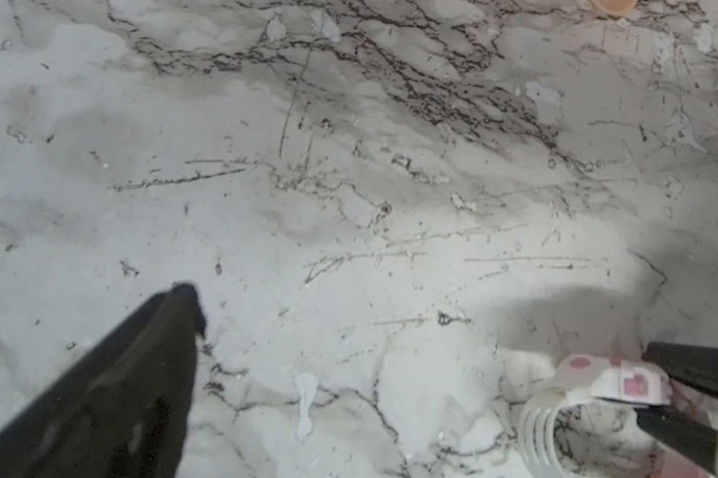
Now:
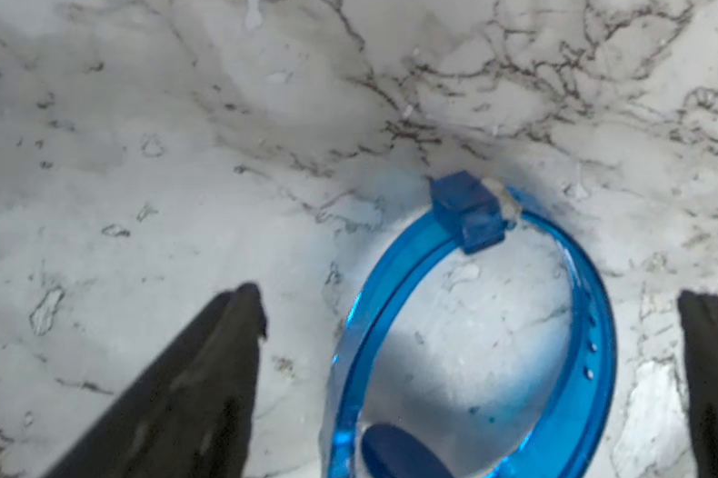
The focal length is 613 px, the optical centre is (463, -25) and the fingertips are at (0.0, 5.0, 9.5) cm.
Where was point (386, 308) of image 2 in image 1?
out of view
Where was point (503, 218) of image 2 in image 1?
out of view
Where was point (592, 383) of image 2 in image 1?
out of view
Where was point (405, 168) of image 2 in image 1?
out of view
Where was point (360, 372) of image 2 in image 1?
out of view
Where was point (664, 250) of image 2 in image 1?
out of view
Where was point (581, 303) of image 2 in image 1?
out of view
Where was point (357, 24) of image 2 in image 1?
[391, 417]
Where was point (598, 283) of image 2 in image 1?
out of view
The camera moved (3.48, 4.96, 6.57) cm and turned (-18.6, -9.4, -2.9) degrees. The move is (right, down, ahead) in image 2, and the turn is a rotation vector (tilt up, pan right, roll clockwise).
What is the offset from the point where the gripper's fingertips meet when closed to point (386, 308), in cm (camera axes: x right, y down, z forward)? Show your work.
In image 1: out of view, so can't triangulate
Depth ≈ 13.1 cm
Right of the camera ≈ -1.6 cm
Down from the camera ≈ 6.7 cm
Offset = (right, down, depth) - fingertips = (-1.6, 6.7, 13.1) - (0.0, 5.0, 9.5) = (-1.6, 1.7, 3.6) cm
Would closing now pinch that exact spot? no
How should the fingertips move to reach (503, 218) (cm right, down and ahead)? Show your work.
In image 1: out of view, so can't triangulate
Depth ≈ 14.1 cm
Right of the camera ≈ 0.9 cm
Down from the camera ≈ 5.2 cm
Offset = (right, down, depth) - fingertips = (0.9, 5.2, 14.1) - (0.0, 5.0, 9.5) = (0.9, 0.2, 4.6) cm
Would closing now pinch that exact spot? no
